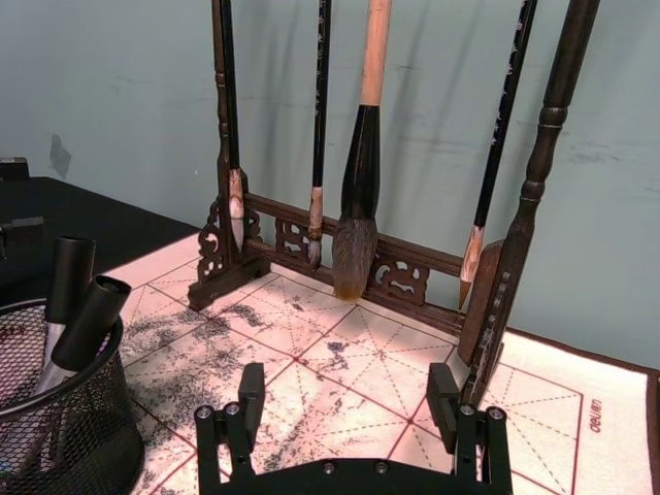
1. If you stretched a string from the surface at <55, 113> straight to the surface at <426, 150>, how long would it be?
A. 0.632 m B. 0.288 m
A.
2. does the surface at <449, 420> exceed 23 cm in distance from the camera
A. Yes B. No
B.
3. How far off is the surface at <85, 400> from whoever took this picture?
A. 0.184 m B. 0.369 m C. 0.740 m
A.
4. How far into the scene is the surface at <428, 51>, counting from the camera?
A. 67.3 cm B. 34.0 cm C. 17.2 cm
B.
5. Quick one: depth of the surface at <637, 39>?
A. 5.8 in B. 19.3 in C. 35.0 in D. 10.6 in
D.
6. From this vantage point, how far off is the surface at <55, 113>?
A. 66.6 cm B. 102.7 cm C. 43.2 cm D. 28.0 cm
A.
